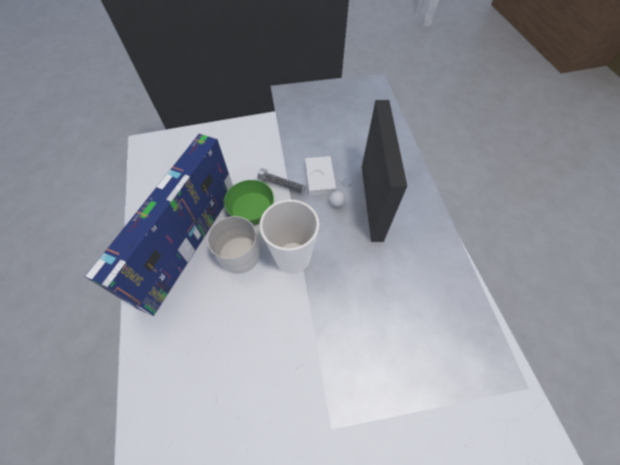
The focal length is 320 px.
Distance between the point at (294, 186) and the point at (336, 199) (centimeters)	8.2 centimetres
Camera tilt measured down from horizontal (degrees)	60 deg
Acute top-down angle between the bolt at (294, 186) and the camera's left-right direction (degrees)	23 deg
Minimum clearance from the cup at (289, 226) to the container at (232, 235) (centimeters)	1.6 centimetres
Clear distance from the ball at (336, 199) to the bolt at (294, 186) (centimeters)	5.0 centimetres
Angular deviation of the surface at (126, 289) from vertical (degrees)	0 deg
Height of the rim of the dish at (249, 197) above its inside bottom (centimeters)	2.8 centimetres
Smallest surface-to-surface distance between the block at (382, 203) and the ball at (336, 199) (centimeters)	3.9 centimetres
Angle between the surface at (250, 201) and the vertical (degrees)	90 deg
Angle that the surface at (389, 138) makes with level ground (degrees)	0 deg
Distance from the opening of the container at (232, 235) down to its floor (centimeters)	6.0 centimetres
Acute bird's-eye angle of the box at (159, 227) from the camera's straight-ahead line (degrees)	22 deg
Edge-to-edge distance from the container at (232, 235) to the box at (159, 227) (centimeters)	3.8 centimetres
